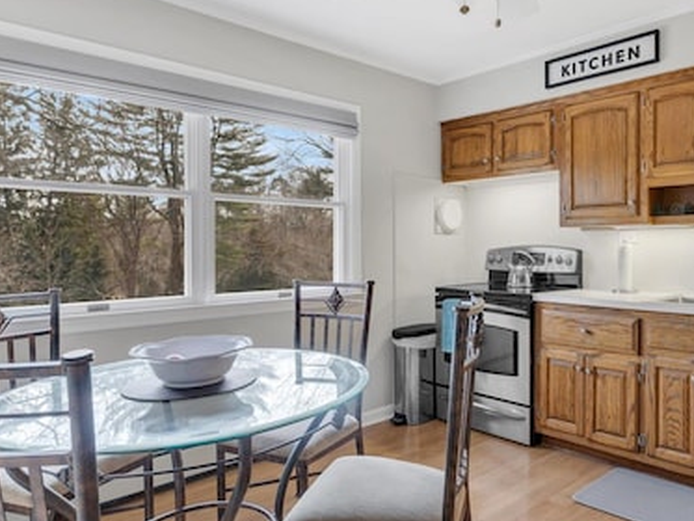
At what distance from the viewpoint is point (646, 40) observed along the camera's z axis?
2.84m

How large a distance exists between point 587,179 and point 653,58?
78 centimetres

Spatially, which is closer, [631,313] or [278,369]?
[278,369]

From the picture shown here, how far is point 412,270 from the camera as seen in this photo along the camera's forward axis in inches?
160

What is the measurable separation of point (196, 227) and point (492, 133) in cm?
212

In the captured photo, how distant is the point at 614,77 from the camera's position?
303 cm

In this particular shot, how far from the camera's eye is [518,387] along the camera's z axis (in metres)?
3.29

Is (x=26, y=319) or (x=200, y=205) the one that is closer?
(x=26, y=319)

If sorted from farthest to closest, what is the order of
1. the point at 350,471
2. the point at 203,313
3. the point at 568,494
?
the point at 203,313
the point at 568,494
the point at 350,471

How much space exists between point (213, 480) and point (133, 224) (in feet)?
4.70

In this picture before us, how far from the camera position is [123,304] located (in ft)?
9.74

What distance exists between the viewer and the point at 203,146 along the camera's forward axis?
320 centimetres

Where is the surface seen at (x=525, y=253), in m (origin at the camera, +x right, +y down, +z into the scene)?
(1.26, -0.04, 3.65)

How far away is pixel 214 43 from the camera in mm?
3172

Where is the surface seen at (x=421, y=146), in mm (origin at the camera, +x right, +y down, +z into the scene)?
(592, -882, 4141)

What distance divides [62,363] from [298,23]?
2.80 m

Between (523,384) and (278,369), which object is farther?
(523,384)

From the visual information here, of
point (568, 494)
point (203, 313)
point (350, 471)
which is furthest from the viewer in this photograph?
point (203, 313)

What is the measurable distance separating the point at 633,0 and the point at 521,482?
8.69ft

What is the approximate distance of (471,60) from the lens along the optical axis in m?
3.74

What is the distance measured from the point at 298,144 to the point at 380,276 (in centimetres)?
106

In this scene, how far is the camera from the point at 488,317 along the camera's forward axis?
3466 millimetres

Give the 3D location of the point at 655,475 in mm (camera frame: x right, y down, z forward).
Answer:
(1660, 1162, 2657)
